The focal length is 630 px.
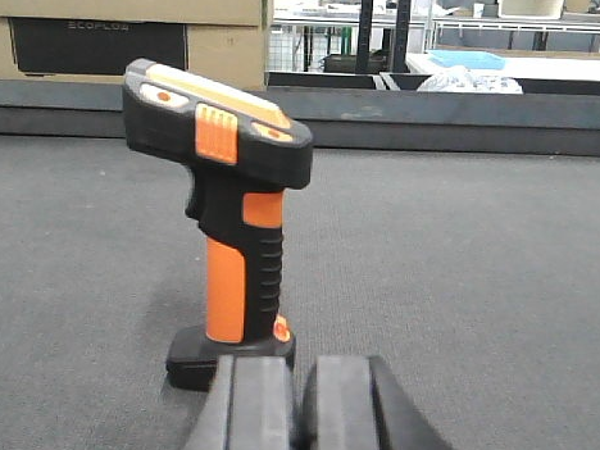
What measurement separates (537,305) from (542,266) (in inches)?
3.11

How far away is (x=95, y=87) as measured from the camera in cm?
90.6

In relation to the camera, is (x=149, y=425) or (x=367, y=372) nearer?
(x=367, y=372)

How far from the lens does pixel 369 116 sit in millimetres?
903

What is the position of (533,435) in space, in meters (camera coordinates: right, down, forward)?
(0.128, 0.116, 0.351)

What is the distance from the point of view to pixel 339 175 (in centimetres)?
80.2

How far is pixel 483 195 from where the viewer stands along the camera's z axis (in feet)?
2.412

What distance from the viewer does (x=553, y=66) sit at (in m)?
2.197

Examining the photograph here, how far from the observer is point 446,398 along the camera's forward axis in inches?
14.96

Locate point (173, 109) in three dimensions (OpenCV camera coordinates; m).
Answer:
(-0.061, -0.056, 0.313)

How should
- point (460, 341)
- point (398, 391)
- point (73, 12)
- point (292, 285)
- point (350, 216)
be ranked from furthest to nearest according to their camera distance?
point (73, 12) → point (350, 216) → point (292, 285) → point (460, 341) → point (398, 391)

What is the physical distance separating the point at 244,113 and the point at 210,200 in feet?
0.170

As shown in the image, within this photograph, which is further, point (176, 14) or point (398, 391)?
point (176, 14)

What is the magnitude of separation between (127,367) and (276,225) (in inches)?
5.41

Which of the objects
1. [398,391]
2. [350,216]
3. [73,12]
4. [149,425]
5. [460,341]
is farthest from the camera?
[73,12]

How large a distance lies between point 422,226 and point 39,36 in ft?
2.040

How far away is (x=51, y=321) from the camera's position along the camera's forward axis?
1.482ft

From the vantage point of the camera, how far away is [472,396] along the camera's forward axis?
38.2cm

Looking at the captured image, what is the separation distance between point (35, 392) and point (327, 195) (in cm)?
42.1

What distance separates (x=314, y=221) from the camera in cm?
65.0

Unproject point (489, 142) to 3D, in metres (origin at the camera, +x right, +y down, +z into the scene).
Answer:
(0.269, -0.117, 0.910)

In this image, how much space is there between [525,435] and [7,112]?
837 millimetres

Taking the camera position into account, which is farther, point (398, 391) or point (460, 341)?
point (460, 341)
